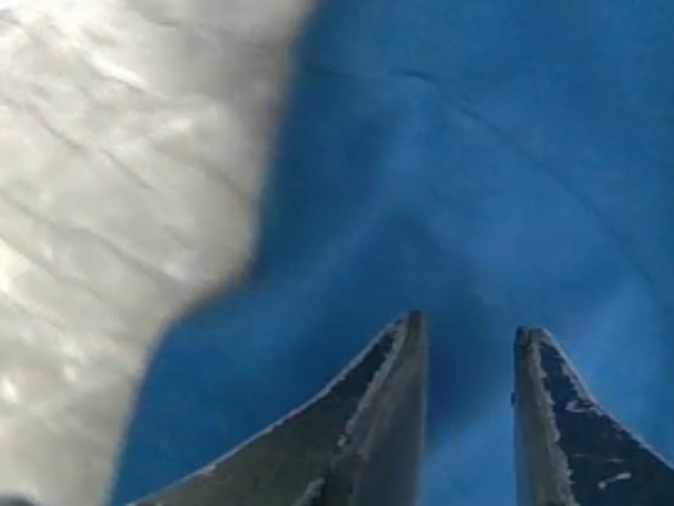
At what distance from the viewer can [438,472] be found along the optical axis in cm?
19.2

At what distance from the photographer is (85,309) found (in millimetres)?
166

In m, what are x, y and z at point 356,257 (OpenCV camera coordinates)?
(0.004, 0.001, 0.167)

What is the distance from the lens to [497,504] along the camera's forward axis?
199mm

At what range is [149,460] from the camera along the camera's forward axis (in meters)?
0.178

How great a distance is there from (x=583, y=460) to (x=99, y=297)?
9.9cm

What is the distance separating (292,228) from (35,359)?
0.154ft

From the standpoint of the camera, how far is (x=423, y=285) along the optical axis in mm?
173

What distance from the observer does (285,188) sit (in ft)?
0.525

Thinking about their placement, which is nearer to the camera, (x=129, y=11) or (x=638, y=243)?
(x=129, y=11)

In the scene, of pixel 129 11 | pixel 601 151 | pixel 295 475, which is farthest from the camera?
pixel 601 151

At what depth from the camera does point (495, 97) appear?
0.520 feet

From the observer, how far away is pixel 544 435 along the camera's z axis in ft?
0.320

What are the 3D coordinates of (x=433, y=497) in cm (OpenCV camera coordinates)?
(2.0, 4.9, 19.5)

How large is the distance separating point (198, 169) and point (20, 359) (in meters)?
0.044

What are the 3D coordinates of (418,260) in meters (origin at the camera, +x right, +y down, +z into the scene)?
(0.015, 0.001, 0.171)

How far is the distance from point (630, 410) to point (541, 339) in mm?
72

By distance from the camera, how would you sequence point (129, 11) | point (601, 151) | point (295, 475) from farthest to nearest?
1. point (601, 151)
2. point (129, 11)
3. point (295, 475)

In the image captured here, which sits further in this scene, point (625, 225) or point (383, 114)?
point (625, 225)

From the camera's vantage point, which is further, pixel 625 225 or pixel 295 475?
pixel 625 225

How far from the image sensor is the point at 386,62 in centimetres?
14.8

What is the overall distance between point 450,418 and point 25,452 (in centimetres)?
7.5

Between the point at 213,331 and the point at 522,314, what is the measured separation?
0.056 meters
